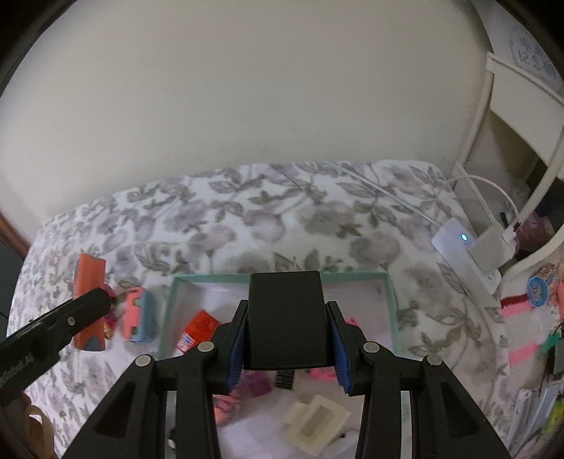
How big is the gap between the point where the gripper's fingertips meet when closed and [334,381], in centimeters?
10.8

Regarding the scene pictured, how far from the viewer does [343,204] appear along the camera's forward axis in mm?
288

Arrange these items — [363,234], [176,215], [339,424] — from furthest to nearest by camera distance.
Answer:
[176,215] → [363,234] → [339,424]

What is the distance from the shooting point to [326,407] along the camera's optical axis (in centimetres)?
14.1

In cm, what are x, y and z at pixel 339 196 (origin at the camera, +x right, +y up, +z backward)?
(7.7, 7.6, -29.8)

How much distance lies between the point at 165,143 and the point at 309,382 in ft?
1.425

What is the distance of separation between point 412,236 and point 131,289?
0.392 metres

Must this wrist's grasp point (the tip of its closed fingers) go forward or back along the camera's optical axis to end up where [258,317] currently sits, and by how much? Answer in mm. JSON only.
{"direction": "back", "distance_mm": 31}

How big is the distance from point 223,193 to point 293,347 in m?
0.286

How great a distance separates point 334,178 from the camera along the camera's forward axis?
320 millimetres

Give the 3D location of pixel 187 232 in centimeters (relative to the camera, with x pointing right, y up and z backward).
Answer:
(-14.1, 2.4, -28.7)

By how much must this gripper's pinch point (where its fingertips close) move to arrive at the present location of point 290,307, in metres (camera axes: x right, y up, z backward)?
(0.001, 0.009, 0.028)

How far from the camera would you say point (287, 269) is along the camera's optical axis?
0.245 metres

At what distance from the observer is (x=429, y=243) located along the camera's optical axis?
9.63 inches

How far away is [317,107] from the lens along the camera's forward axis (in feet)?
0.953

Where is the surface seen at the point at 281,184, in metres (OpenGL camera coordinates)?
(-0.006, 0.098, -0.320)

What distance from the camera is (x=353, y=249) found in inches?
9.85

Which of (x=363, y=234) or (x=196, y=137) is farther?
(x=196, y=137)

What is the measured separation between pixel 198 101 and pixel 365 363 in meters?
0.388

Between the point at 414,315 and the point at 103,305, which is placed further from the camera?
the point at 414,315

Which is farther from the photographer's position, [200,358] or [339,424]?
[339,424]

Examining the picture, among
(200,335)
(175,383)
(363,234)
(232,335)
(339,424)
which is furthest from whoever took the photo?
(363,234)

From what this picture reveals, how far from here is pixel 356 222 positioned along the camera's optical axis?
0.271 metres

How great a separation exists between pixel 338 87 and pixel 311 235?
23.8cm

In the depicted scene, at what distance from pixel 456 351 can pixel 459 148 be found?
1.302ft

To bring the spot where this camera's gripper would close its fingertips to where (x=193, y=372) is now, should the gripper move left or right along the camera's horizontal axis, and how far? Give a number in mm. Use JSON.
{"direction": "left", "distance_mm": 33}

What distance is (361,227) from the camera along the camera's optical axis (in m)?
0.266
